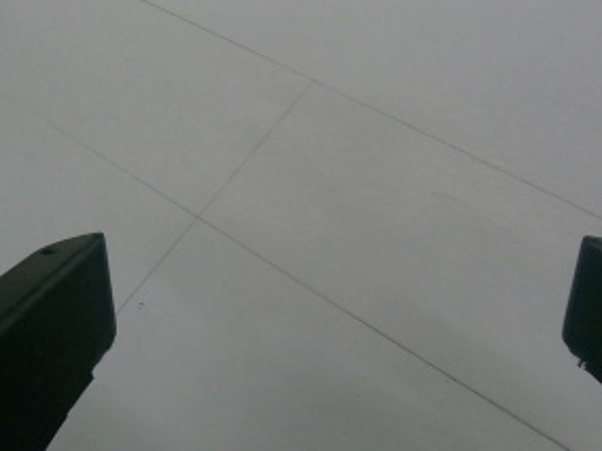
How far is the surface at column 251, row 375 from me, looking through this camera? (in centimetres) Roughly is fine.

17 cm

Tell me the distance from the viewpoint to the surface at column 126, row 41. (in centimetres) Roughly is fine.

25 cm

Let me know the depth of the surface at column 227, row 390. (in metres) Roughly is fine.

0.17 m

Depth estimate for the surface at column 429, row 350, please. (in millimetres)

175 mm

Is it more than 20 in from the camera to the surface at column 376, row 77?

no

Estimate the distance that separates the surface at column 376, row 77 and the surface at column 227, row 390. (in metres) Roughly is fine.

0.16 m

